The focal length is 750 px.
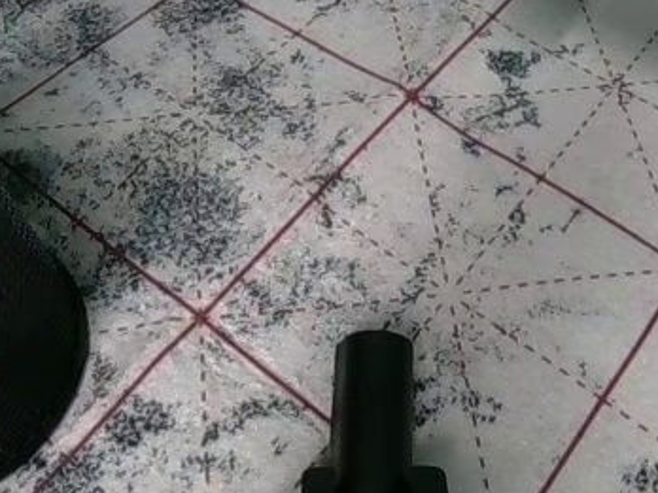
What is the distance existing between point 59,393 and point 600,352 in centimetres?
14.4

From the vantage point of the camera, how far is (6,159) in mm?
231

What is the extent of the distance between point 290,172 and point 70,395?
0.09 meters

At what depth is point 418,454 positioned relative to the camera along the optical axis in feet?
0.62

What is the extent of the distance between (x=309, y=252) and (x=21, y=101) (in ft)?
0.36

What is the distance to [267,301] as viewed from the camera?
0.21 meters

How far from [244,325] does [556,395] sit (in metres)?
0.09

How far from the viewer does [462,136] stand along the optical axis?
0.24 m

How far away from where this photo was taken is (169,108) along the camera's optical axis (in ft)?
0.79

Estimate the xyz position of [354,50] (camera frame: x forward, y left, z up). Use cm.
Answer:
(25.5, -0.9, 6.7)

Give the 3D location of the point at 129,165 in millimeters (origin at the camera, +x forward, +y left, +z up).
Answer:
(230, 61, 25)

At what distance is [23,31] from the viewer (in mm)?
259

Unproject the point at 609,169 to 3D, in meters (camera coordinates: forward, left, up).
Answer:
(0.231, -0.088, 0.024)

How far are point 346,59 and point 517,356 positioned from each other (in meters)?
0.12

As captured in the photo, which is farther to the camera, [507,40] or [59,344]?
[507,40]

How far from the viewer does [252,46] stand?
0.840ft

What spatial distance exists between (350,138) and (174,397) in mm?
97

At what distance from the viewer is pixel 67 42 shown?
25.7 centimetres

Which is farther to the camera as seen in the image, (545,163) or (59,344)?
(545,163)

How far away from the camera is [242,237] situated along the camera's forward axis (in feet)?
0.72

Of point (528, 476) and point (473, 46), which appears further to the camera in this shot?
point (473, 46)
